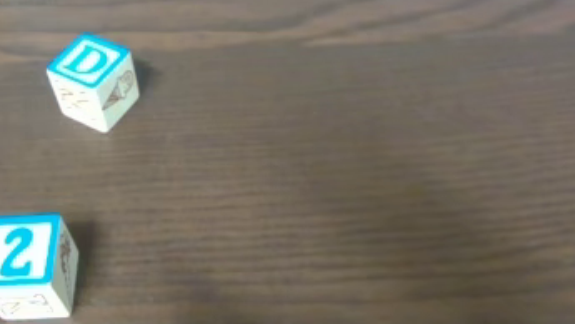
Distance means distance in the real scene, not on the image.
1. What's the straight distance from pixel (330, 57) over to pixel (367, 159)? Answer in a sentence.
The distance of pixel (330, 57) from pixel (367, 159) is about 2.7in.
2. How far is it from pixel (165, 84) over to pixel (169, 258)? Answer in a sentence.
The direct distance between pixel (165, 84) and pixel (169, 258) works out to 4.0in.
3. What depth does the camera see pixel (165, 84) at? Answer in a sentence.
Pixel (165, 84) lies at roughly 11.1in from the camera.
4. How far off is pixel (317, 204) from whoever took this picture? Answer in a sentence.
Relative to the camera, pixel (317, 204) sits at a depth of 9.5in.
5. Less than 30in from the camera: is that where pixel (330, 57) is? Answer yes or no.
yes
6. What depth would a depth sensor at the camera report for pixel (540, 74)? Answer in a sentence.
In this image, the depth of pixel (540, 74) is roughly 11.8in.
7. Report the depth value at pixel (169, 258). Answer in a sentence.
Relative to the camera, pixel (169, 258) sits at a depth of 8.7in.
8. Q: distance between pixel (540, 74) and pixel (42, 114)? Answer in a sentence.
As the crow flies, pixel (540, 74) to pixel (42, 114) is 10.0in.
